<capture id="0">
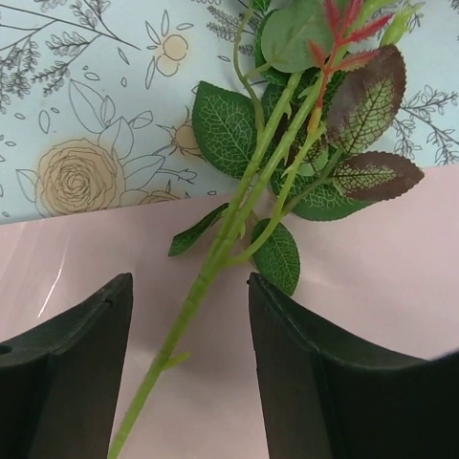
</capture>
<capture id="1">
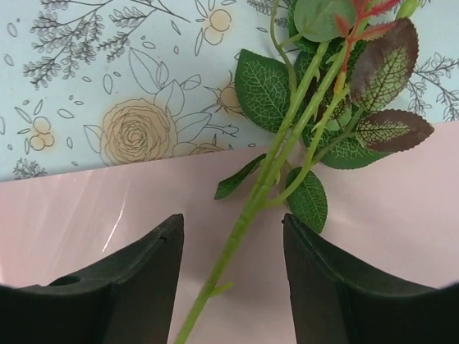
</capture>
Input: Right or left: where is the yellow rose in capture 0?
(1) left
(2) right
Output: 1
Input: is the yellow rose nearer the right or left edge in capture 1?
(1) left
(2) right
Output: 1
